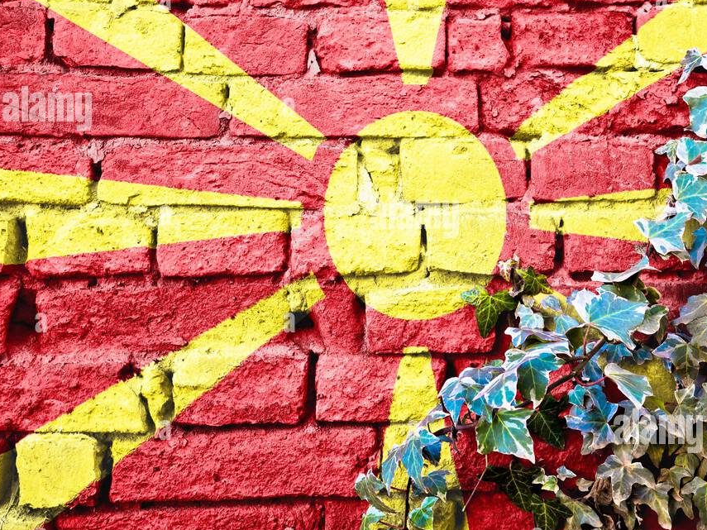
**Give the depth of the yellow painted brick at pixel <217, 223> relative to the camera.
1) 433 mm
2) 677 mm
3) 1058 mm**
2

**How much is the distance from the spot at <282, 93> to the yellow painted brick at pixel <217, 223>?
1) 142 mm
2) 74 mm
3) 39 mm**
1

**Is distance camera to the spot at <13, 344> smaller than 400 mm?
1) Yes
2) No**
2

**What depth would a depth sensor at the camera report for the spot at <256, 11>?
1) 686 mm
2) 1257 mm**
1

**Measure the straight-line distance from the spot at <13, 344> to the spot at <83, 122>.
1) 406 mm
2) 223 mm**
2

